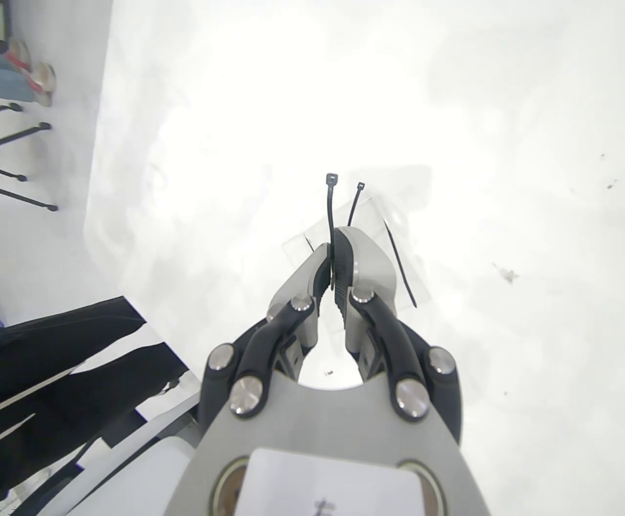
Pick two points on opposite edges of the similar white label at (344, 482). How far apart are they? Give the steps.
True span ~ 3.6 cm
Edge pixels: (243, 482), (421, 482)
Span in the image = 421 - 243 = 178 px
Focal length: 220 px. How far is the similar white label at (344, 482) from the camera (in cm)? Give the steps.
Depth = focal length * true span / span in the image = 220 * 3.6 / 178 = 4.4 cm
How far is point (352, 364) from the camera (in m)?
0.236
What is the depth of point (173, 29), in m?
0.234
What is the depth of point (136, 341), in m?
1.349
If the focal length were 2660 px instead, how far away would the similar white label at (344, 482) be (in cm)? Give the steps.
Depth = focal length * true span / span in the image = 2660 * 3.6 / 178 = 53.8 cm
